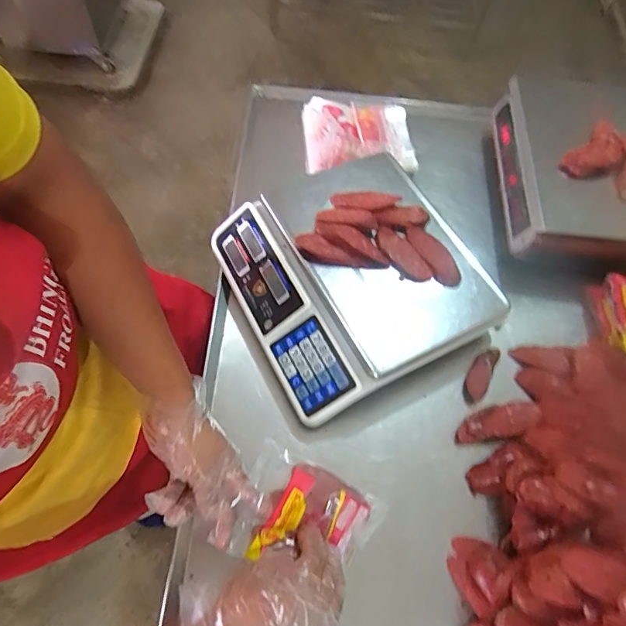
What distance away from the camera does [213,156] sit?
5.993ft

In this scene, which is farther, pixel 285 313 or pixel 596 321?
pixel 596 321

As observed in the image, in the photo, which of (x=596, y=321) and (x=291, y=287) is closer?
(x=291, y=287)

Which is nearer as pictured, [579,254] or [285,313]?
[285,313]

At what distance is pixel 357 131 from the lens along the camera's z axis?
79.7 cm

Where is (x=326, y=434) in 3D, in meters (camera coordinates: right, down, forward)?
(0.019, 0.165, 0.603)

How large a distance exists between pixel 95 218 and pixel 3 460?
0.222 m

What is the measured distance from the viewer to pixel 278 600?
43.3 cm

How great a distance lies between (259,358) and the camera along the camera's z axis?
2.061 feet

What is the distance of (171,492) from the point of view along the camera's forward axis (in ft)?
1.679

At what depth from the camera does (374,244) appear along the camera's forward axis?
0.620 metres

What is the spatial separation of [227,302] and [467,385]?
37.3 centimetres

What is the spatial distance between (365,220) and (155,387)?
0.358m

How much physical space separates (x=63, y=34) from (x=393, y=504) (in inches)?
84.09

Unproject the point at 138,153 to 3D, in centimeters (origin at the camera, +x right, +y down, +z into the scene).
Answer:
(-71.3, -64.9, 180.4)

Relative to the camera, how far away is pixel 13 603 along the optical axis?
1131 millimetres

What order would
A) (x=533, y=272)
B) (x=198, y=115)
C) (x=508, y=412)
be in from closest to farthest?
(x=508, y=412), (x=533, y=272), (x=198, y=115)

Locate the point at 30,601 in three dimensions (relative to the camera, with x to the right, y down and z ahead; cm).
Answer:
(-74.0, 75.6, 114.0)

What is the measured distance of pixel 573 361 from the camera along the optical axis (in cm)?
66.6

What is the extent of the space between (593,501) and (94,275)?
1.923ft

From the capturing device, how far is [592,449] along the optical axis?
21.14 inches

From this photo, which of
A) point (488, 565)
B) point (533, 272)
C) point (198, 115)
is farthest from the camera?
point (198, 115)

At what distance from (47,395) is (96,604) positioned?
109.6cm
